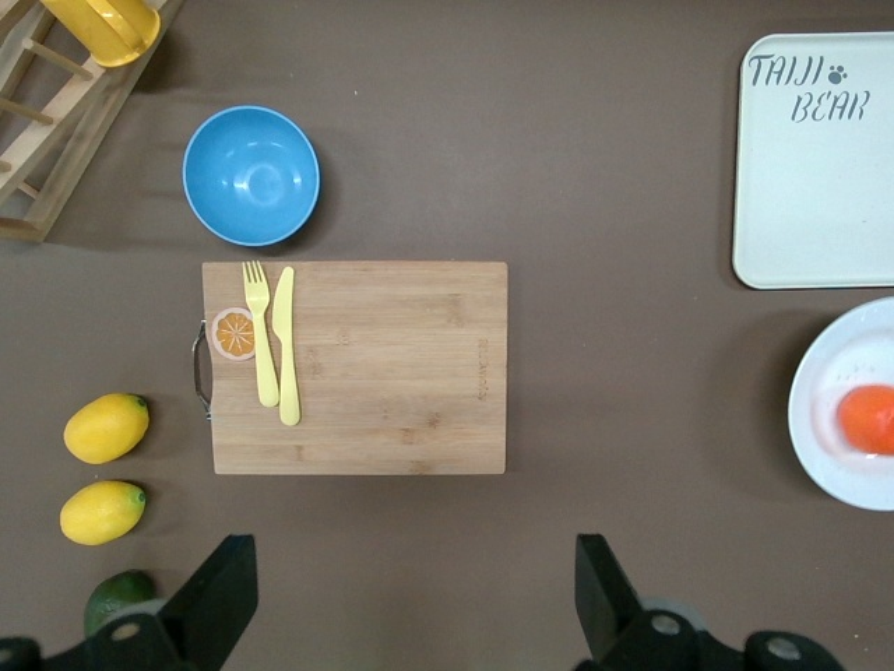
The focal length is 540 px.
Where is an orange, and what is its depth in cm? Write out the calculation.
Position in the image: (231, 327)
Endpoints: (232, 308), (232, 359)
Size in pixels = 359 - 308 = 51 px
Real size ~ 5.6 cm
Depth = focal length * real size / size in pixels = 540 * 5.6 / 51 = 59.3 cm
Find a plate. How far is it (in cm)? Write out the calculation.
Position in the image: (815, 161)
Endpoints: (813, 34), (813, 287)
Size in pixels = 287 - 34 = 253 px
Real size ~ 26.6 cm
Depth = focal length * real size / size in pixels = 540 * 26.6 / 253 = 56.8 cm
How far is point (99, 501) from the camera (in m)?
0.57
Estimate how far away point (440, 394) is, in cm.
59.9
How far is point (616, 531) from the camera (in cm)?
63.4
